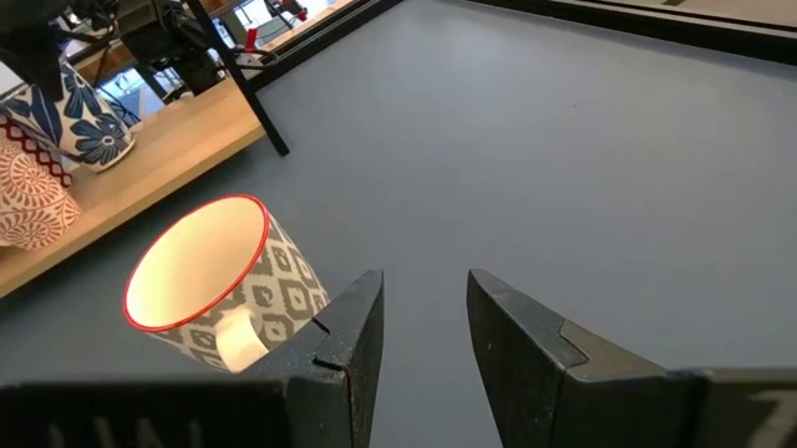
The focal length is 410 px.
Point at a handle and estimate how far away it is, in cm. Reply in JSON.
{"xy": [242, 349], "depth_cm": 17.6}
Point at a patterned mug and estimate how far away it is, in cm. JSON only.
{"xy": [237, 310], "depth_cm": 18.0}
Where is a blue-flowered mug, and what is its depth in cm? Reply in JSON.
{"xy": [95, 130], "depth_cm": 49.0}
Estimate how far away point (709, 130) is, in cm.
28.5
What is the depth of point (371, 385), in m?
0.080
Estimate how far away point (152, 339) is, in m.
0.323
